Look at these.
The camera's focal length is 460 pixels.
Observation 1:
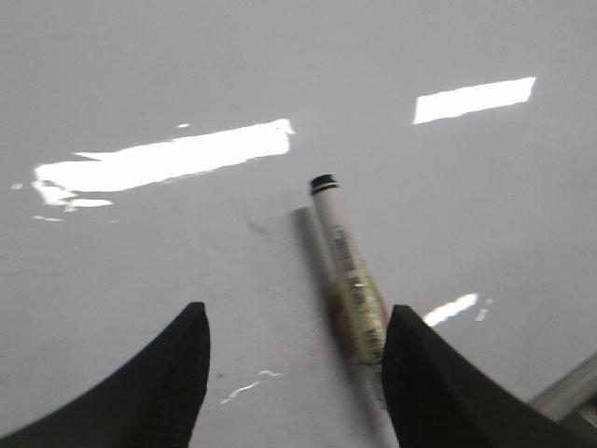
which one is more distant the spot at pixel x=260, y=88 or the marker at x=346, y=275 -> spot at pixel x=260, y=88
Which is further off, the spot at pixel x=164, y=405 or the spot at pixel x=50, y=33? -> spot at pixel x=50, y=33
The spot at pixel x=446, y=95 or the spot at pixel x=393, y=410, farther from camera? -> spot at pixel x=446, y=95
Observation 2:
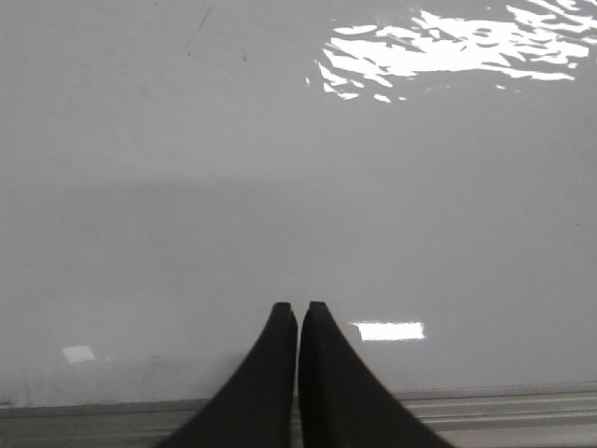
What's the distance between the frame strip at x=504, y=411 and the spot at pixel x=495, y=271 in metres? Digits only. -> 0.041
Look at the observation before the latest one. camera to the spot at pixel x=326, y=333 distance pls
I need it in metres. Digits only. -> 0.249
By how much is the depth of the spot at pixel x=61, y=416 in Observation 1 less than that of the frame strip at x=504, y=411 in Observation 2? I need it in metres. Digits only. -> 0.064
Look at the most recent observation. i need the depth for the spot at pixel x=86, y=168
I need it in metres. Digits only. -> 0.150
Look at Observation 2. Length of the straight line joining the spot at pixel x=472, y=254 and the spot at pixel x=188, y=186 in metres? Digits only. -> 0.094
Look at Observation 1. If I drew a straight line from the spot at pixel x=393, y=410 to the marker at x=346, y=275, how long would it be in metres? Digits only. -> 0.129
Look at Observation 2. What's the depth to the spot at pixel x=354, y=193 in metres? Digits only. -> 0.149
